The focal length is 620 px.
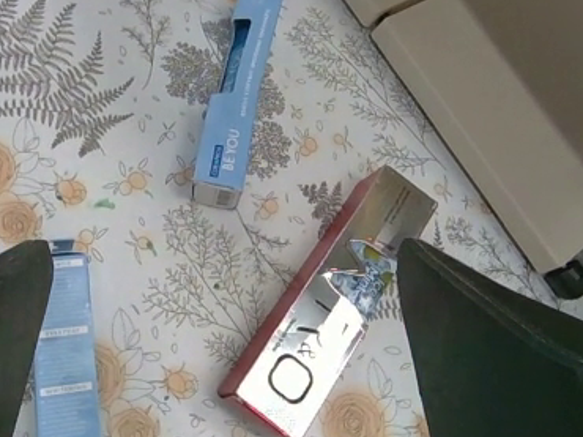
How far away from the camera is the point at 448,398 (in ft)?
0.40

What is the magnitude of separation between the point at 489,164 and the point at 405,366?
0.536ft

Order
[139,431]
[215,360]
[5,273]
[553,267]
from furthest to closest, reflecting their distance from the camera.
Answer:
[553,267]
[215,360]
[139,431]
[5,273]

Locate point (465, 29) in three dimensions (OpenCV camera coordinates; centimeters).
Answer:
(14.2, -15.5, 51.3)

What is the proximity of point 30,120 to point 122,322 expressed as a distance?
5.77 inches

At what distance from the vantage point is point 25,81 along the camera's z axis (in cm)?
40.0

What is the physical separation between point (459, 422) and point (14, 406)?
0.09m

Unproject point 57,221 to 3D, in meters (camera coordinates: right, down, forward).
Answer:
(-0.149, 0.002, 0.382)

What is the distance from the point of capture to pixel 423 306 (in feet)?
0.44

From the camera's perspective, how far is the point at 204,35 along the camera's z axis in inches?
18.00

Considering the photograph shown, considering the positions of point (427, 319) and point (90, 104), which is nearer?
point (427, 319)

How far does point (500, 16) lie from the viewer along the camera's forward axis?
53.1cm

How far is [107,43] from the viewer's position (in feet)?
1.40

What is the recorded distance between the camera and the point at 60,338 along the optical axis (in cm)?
33.0

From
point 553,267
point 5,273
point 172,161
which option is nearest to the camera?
point 5,273

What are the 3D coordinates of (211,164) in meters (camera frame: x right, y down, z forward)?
(-0.051, -0.034, 0.389)

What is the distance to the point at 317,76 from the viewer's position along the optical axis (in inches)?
18.97

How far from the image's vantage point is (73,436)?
12.59 inches

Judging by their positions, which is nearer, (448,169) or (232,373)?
(232,373)

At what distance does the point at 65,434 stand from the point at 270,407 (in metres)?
0.11

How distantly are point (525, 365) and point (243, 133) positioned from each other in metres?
0.33

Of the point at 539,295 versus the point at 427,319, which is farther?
the point at 539,295

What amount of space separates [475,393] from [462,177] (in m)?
0.41
